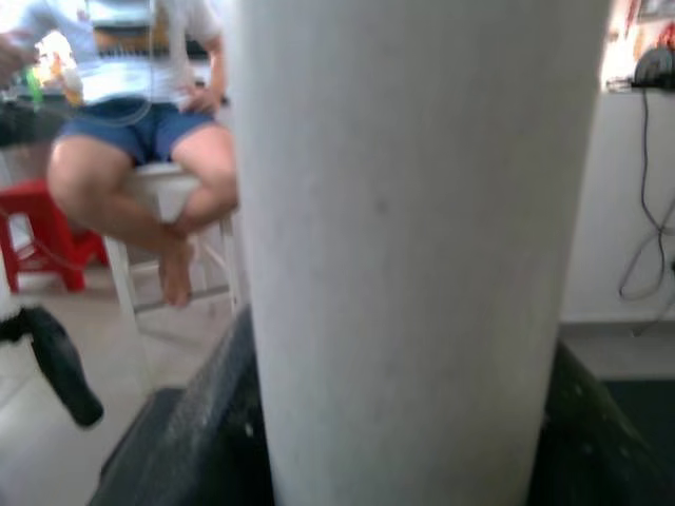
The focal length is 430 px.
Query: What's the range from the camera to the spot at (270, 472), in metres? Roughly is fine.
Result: 0.06 metres.
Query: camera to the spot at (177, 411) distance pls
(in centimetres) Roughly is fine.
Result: 6 centimetres.
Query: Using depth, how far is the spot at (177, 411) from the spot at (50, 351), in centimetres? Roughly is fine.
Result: 24 centimetres.
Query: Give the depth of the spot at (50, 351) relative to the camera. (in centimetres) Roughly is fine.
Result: 25 centimetres.
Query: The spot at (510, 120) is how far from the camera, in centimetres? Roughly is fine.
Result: 5 centimetres.
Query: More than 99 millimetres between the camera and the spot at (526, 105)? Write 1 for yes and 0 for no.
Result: 0
